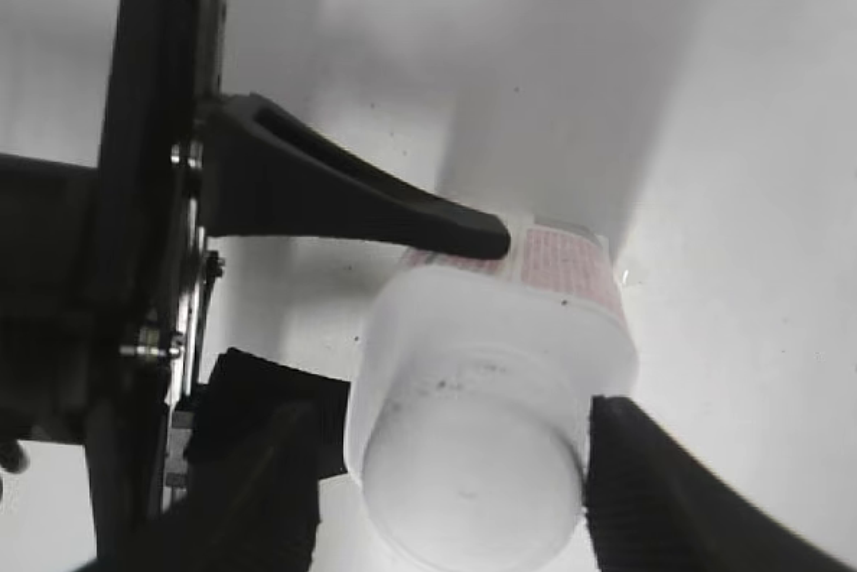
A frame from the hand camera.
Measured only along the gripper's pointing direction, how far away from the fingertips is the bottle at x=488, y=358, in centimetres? 1.3 cm
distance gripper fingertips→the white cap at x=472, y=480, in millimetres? 6 mm
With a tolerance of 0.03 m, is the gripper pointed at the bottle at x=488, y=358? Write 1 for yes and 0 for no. 1
